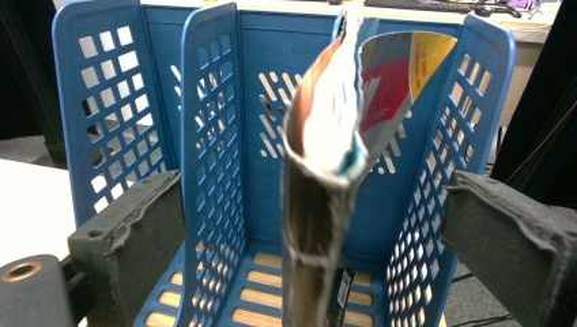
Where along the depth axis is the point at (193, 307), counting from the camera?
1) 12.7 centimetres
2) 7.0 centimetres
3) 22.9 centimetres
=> 3)
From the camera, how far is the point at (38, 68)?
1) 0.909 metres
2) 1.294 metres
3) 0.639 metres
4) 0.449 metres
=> 2)
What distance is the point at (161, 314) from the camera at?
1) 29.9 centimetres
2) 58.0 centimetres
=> 1)
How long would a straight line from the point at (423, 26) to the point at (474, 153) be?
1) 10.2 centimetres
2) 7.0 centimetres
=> 1)
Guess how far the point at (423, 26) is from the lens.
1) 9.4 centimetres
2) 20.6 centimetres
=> 2)
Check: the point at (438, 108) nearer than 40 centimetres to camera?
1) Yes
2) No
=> 1)
